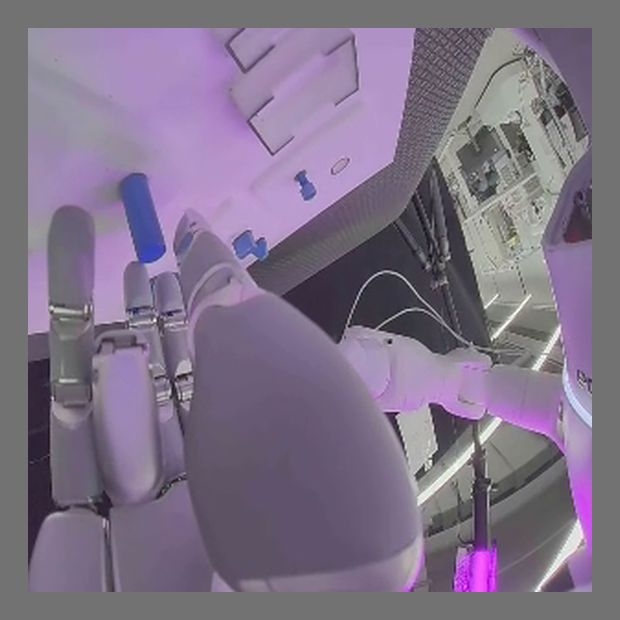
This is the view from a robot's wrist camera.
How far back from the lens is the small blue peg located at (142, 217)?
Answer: 0.100 m
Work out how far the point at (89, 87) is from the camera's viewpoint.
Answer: 0.058 m
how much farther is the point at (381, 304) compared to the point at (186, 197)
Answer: 0.654 m
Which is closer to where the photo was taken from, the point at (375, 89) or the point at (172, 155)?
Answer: The point at (172, 155)
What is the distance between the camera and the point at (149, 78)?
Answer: 0.076 m
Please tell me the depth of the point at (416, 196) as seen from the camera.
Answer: 0.792 m
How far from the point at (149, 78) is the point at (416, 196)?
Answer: 0.864 m
